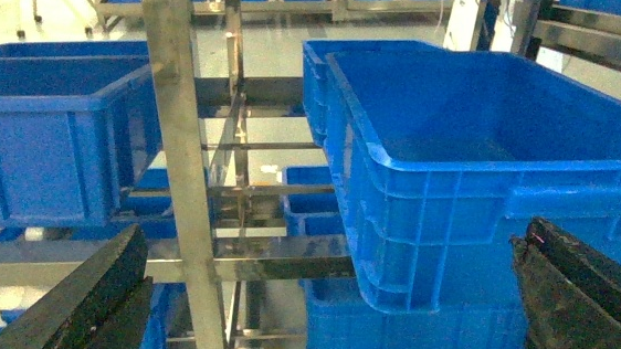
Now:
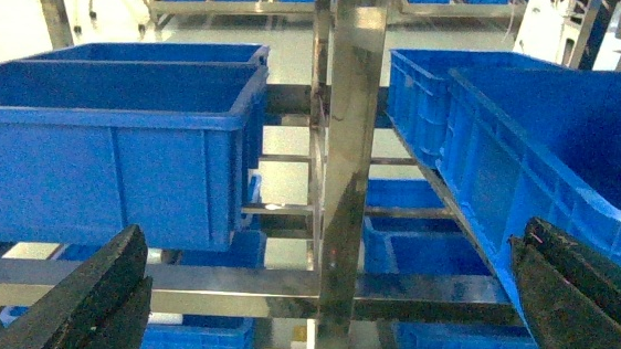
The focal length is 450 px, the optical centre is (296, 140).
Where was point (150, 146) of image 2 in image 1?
[19, 129]
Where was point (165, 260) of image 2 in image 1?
[48, 236]
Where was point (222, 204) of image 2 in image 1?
[96, 181]
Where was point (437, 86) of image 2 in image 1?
[323, 70]
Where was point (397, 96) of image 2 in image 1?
[306, 85]
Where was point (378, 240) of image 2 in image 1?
[294, 221]
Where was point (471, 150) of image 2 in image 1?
[336, 125]
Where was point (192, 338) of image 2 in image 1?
hidden
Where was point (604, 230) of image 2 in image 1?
[379, 175]
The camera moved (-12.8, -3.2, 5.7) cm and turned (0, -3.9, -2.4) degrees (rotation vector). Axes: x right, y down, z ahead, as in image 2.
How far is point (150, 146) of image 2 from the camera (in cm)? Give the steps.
In image 1: (19, 129)
Lens distortion: small
Corrected for the turn = (19, 129) rotated by (0, 3.9, 2.4) degrees = (60, 119)
Disparity in x = 60 − 150 = -90 px
Pixels from centre = 60 − 296 = -236 px
Depth = (focal length × move right − pixels from centre × move ahead) / disparity = (450 × (-12.8) − (-236) × 5.7) / (-90) = (-5760 − (-1345.2)) / (-90) = -4414.8 / (-90) = 49.1 cm
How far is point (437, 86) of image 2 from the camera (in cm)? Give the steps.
In image 1: (323, 70)
Lens distortion: small
Corrected for the turn = (323, 70) rotated by (0, 3.9, 2.4) degrees = (357, 71)
Disparity in x = 357 − 437 = -80 px
Pixels from centre = 357 − 296 = 61 px
Depth = (focal length × move right − pixels from centre × move ahead) / disparity = (450 × (-12.8) − 61 × 5.7) / (-80) = (-5760 − 347.7) / (-80) = -6107.7 / (-80) = 76.3 cm
